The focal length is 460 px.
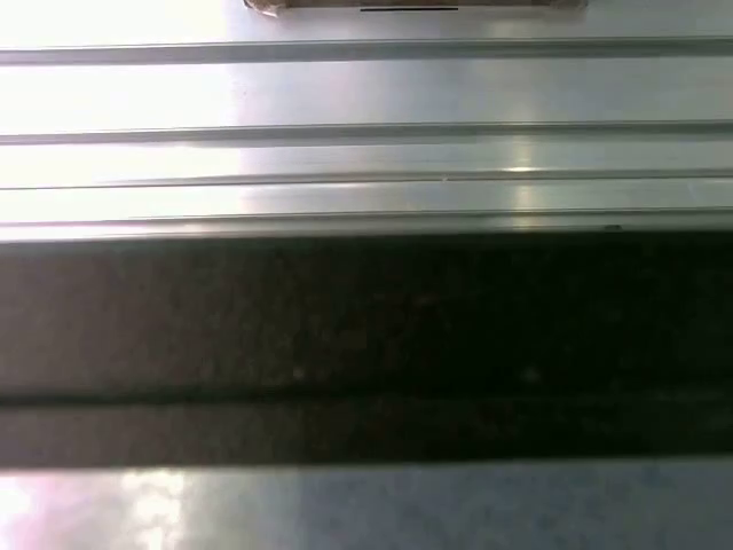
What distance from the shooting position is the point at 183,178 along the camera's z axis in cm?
20.4

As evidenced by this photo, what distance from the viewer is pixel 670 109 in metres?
0.20

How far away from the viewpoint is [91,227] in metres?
0.20

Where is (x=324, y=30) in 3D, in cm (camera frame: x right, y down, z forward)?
(-1.8, -11.3, 20.5)

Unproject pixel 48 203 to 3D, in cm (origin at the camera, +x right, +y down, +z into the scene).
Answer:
(-14.3, -3.5, 20.4)

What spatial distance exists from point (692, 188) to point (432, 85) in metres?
0.13

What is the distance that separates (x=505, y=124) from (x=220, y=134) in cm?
12.8

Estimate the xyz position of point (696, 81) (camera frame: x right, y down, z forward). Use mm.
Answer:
(150, -89, 202)

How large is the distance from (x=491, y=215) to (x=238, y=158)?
0.12 metres

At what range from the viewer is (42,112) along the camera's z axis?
0.20 m

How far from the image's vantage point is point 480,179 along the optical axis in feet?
0.67

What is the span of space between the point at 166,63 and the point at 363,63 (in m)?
0.09

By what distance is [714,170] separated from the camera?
20.3 cm

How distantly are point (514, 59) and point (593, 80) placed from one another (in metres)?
0.04

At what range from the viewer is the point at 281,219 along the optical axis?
20.5cm

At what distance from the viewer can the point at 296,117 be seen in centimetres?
20.3

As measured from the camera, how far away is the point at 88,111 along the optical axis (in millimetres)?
203
